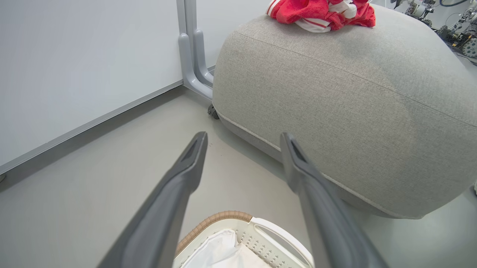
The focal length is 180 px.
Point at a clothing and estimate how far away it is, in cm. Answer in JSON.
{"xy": [322, 16], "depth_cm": 32.6}
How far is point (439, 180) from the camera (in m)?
0.280
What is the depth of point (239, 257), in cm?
32.4
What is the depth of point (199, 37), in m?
0.646
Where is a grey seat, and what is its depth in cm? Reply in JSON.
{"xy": [366, 89], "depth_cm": 29.5}
